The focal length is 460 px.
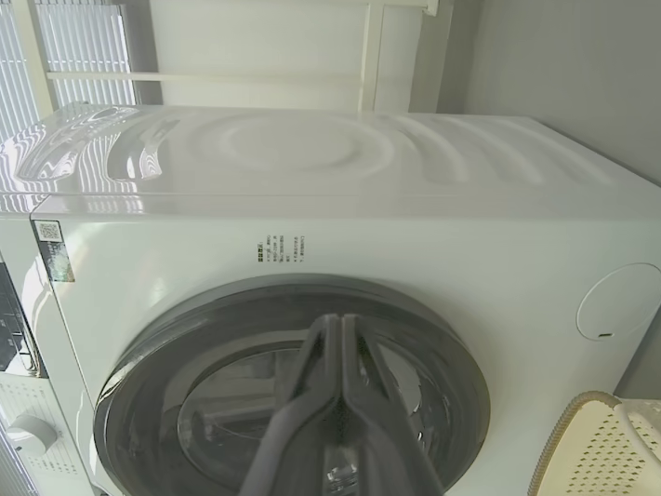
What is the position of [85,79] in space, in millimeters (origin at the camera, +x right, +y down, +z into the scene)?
(-599, -413, 1102)

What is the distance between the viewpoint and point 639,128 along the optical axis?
584mm

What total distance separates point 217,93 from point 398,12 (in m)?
0.489

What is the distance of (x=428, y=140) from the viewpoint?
2.157ft

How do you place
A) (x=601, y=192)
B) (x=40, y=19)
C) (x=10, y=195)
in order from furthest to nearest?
(x=40, y=19) > (x=601, y=192) > (x=10, y=195)

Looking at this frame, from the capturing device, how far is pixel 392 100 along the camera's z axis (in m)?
1.211

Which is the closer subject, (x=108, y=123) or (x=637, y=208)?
(x=637, y=208)

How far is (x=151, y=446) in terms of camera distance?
0.541 meters

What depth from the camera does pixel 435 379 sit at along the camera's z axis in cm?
49.8

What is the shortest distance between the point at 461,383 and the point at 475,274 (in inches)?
4.73

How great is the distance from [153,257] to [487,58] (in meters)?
0.894

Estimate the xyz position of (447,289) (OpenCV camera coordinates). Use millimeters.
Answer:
(124, 45, 484)

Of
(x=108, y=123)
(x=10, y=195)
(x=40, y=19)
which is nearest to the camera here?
(x=10, y=195)

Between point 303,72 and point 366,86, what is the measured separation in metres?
0.165

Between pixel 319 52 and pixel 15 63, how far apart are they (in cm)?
73.3

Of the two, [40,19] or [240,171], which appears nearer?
[240,171]

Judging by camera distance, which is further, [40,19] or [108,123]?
[40,19]

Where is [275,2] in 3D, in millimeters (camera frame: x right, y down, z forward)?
(-129, -579, 1069)

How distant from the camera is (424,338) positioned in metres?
0.465

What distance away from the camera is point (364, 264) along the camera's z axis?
0.458 m

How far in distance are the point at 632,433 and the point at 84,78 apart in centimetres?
126.0

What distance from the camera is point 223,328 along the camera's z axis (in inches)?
17.64

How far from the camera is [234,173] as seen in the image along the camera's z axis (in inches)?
20.02
